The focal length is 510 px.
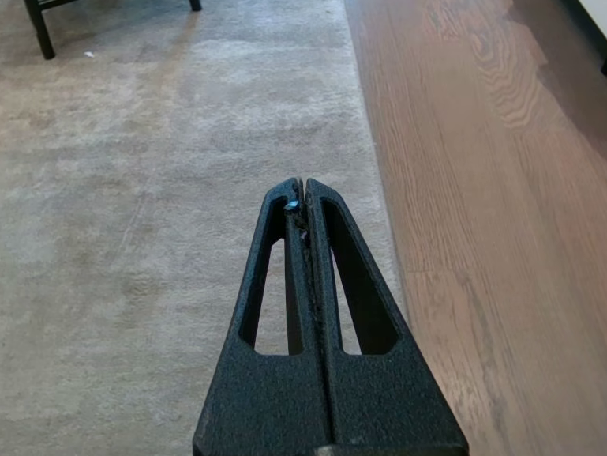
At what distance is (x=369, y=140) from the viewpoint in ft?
3.429

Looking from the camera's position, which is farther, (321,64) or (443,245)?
(321,64)

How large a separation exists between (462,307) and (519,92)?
0.566 meters

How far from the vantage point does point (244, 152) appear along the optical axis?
101.9cm

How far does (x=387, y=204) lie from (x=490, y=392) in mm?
361

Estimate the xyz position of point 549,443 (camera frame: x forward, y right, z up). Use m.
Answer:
(0.712, 0.329, -0.291)

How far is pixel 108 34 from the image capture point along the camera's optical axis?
4.139 ft

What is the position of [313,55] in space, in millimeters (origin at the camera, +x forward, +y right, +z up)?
(1212, 19, 412)

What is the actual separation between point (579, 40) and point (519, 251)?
670mm

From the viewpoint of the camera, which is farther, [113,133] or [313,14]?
[313,14]

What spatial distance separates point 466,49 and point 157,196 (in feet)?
2.655

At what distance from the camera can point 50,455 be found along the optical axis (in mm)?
675

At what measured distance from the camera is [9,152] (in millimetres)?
1012

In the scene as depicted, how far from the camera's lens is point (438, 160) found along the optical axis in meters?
1.017

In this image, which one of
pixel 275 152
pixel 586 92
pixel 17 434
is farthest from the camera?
pixel 586 92

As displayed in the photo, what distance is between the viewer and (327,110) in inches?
43.21

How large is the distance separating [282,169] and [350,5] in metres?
0.624

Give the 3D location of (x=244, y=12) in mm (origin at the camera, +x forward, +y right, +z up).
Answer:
(1317, -161, 570)

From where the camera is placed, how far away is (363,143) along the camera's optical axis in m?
1.039

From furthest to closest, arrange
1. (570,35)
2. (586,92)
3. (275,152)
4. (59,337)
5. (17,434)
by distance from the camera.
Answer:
(570,35) > (586,92) > (275,152) > (59,337) > (17,434)

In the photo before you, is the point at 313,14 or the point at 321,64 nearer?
the point at 321,64

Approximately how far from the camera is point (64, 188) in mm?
957

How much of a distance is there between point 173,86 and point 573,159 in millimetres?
853
